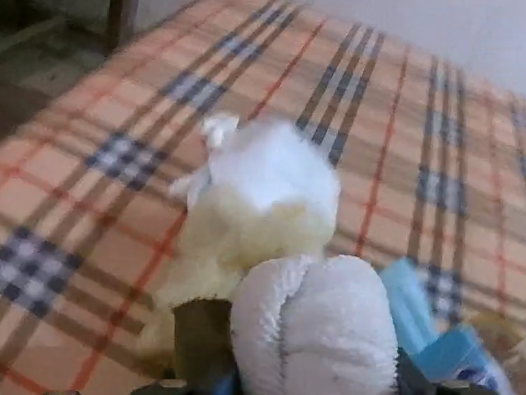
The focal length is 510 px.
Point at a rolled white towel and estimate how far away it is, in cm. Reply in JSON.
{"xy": [317, 359], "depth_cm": 12.5}
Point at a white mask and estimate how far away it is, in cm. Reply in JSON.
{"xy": [275, 168], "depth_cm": 25.1}
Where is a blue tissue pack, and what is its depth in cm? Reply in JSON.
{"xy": [446, 352], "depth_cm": 19.5}
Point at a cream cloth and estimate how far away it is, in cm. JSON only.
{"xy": [248, 243], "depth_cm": 21.3}
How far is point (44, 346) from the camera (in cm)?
19.3
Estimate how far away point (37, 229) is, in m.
0.228
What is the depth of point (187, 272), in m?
0.209
